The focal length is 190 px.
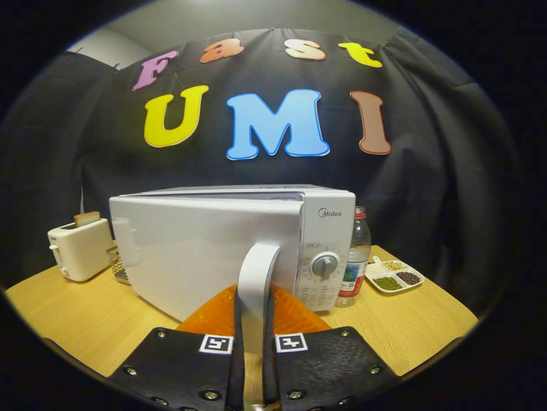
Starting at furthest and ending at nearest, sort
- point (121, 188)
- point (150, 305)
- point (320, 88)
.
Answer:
point (121, 188) → point (320, 88) → point (150, 305)

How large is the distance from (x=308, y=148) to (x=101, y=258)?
2.447 ft

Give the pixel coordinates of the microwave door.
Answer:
(186,257)

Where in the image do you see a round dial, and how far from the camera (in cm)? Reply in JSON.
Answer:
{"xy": [325, 265], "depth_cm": 23.6}

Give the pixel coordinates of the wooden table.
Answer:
(84,320)

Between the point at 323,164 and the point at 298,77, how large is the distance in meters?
0.416

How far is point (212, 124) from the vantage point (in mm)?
583

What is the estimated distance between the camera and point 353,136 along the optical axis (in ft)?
1.823

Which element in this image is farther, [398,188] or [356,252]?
[398,188]

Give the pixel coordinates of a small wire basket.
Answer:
(118,264)

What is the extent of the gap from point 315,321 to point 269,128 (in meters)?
0.603

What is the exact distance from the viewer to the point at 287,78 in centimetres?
55.0

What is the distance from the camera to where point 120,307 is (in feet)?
0.727

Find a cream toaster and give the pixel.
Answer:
[78,248]

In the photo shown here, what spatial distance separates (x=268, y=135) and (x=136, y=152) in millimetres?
551

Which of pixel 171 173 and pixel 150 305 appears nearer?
pixel 150 305

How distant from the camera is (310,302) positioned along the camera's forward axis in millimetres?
259

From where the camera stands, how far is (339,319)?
253 millimetres

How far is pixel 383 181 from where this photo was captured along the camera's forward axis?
1.888ft

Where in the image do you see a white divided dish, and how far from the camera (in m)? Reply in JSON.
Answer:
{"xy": [392, 277], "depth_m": 0.354}

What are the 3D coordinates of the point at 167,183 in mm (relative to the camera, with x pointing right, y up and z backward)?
(-391, 99, -613)

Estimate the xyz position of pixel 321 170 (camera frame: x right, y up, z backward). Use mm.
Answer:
(152, 125, -572)

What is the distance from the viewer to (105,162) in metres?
0.589
